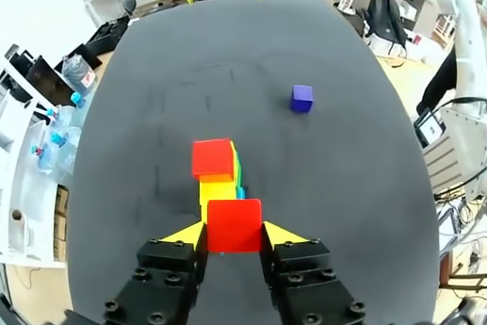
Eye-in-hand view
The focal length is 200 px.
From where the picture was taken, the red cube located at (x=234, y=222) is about 10.4 centimetres away.
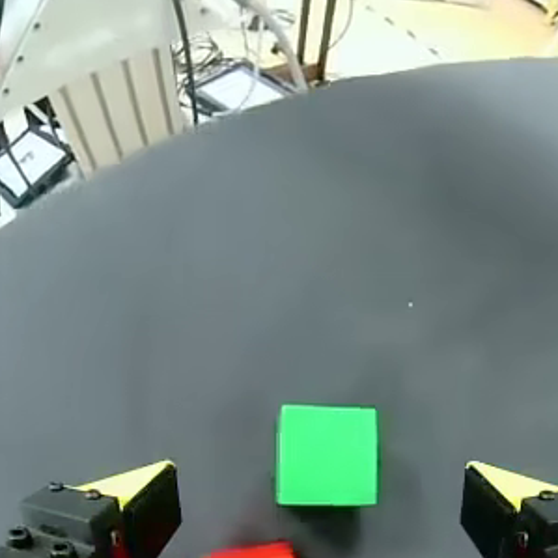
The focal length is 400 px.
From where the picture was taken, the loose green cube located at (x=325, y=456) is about 11.2 centimetres away.
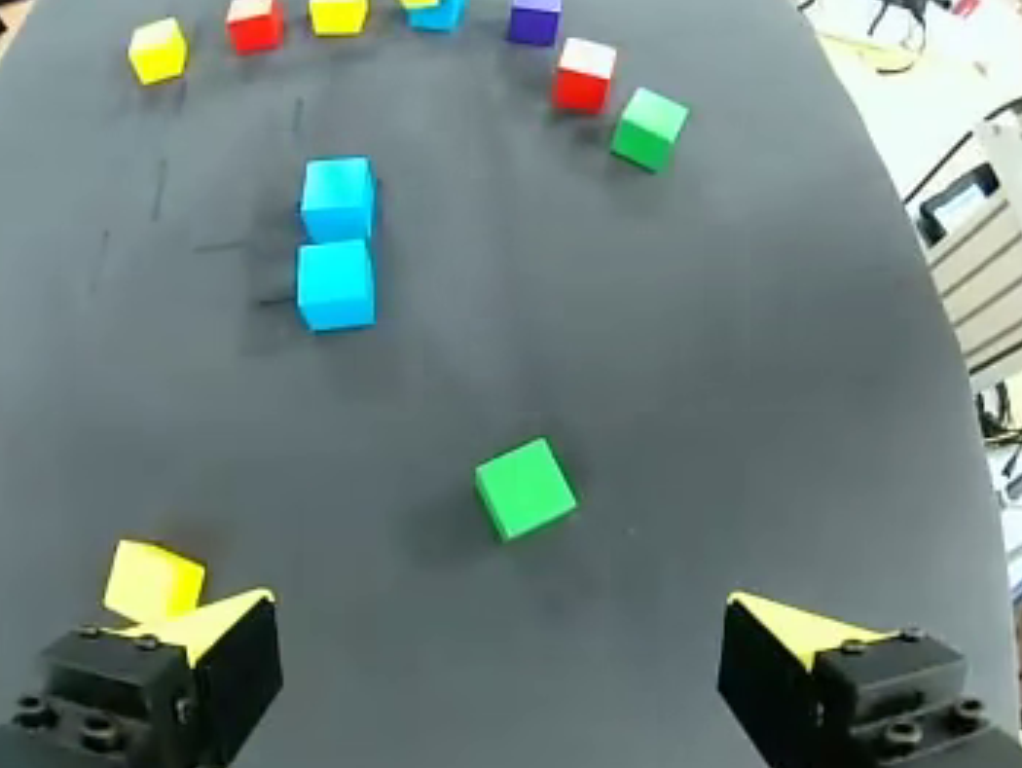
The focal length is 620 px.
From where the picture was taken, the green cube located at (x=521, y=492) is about 23.1 centimetres away.
